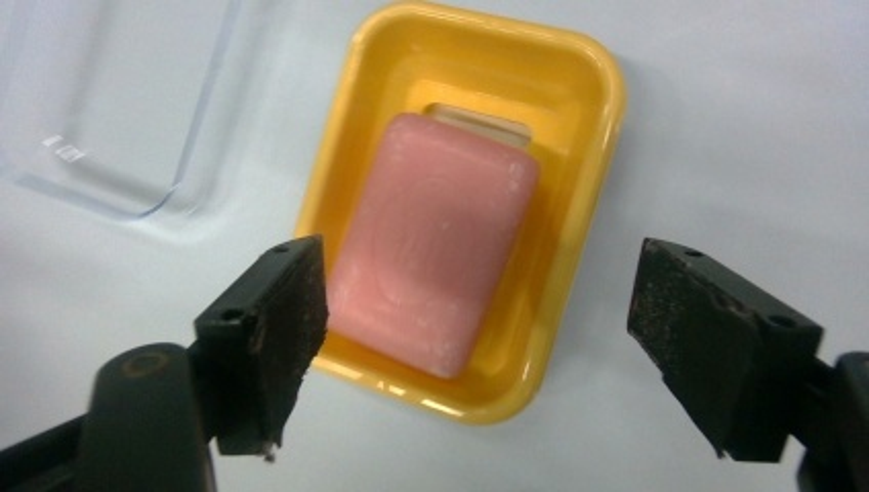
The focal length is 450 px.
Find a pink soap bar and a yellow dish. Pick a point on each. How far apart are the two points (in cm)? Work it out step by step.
Pink soap bar: at (415, 275), depth ~ 14.1 cm
Yellow dish: at (523, 72), depth ~ 15.6 cm
Gap across the image ~ 7.9 cm
Depth gap = 15.6 - 14.1 = 1.5 cm
Straight-line distance = sqrt(gap across the image**2 + depth gap**2) = sqrt(7.9**2 + 1.5**2) = 8.0 cm
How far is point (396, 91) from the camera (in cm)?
16.9
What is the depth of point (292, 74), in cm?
19.4
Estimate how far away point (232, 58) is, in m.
0.199
